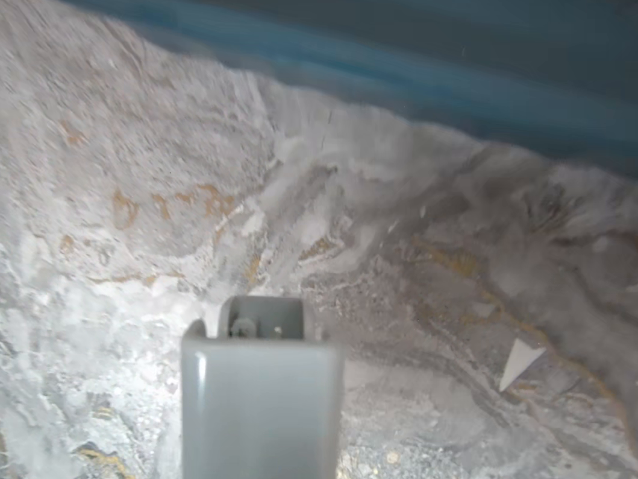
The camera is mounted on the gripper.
**Question:** Depth to the point at (462,121), please. Give it in centimetres. Number only.
**Answer:** 16.1

**Question:** Is the point at (449,152) nearer than 20 cm to the camera or not?
**Answer:** yes

**Question:** What's the 3D distance the point at (462,121) to the point at (250,218) in centimetres? Number only.
**Answer:** 8.6

